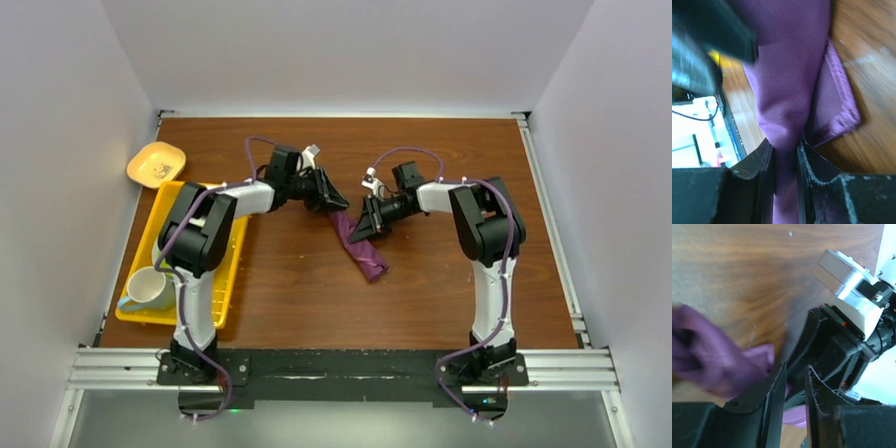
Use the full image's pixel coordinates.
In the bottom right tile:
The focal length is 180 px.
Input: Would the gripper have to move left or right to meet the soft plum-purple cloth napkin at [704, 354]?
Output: left
